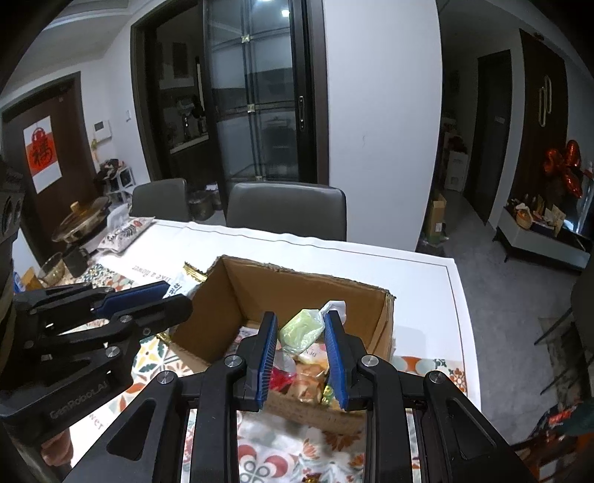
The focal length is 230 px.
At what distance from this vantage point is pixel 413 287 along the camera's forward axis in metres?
0.442

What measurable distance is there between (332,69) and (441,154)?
2.660 m

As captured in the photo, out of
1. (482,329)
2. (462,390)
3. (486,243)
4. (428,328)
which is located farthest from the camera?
(486,243)

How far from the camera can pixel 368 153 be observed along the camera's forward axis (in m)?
1.093

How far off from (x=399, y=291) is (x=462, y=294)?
0.158m

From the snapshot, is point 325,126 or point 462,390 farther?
point 325,126

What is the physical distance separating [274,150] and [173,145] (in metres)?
1.471

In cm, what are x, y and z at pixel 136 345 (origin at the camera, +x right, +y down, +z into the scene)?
(-7.4, 4.0, 7.8)

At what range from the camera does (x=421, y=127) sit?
90.6cm

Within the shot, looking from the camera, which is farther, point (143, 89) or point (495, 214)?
point (495, 214)

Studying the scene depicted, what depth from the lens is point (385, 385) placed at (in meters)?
0.061

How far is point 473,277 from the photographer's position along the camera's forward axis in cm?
137.4

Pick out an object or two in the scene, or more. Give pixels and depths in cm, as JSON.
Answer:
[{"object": "green sweet", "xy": [299, 329], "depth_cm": 11.6}]

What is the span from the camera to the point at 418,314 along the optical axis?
38.5 centimetres

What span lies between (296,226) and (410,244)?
39.36 inches

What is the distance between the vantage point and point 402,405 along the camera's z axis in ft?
0.172

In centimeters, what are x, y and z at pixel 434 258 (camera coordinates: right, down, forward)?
(33.6, 0.7, 50.6)

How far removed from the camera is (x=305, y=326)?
11.6cm
